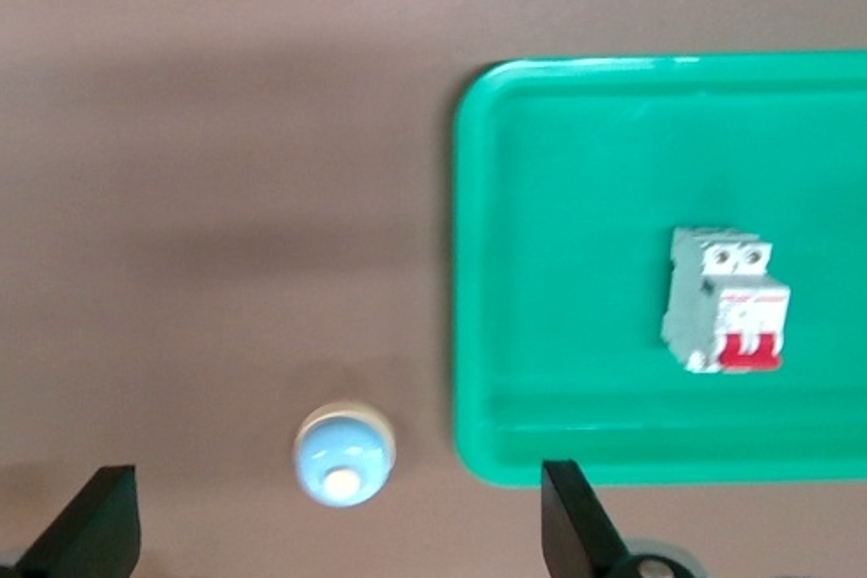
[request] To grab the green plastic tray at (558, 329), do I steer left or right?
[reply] right
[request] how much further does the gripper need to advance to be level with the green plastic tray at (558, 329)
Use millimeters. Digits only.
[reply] 262
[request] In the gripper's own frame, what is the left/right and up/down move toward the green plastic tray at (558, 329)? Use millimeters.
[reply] right: 122; down: 36
